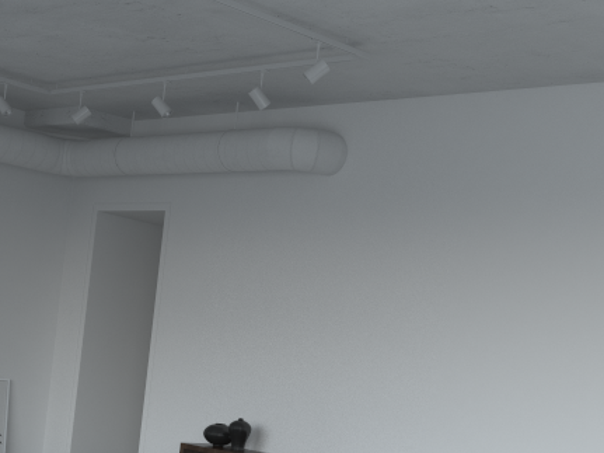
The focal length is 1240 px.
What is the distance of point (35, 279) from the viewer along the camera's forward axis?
11.1m

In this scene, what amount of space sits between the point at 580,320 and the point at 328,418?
2.15 metres

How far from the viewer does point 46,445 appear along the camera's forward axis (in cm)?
1112

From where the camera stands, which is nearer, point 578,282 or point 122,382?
point 578,282

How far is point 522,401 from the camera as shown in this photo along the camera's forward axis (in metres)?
7.70

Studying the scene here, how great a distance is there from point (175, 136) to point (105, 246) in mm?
1764

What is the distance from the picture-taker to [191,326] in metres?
9.99

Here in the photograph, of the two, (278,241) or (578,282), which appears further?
(278,241)

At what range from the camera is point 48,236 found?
36.8 feet

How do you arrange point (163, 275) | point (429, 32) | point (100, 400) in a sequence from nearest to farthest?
1. point (429, 32)
2. point (163, 275)
3. point (100, 400)

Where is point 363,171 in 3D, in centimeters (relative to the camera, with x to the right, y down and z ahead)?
(44, -38, 893)

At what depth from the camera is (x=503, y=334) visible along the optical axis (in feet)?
25.8

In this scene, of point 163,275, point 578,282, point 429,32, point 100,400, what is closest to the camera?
point 429,32

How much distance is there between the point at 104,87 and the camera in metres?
9.20

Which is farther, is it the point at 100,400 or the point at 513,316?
the point at 100,400

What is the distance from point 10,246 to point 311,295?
3.20 m

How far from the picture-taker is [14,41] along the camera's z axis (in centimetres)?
842

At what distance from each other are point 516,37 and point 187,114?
4010mm

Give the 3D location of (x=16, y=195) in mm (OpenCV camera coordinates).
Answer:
(-2492, -260, 10976)

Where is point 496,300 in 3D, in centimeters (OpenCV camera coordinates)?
(125, 48, 795)

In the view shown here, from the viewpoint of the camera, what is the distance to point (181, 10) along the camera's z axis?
23.5 ft

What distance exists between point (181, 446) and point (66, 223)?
9.72 feet

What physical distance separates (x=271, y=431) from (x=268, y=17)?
353 centimetres
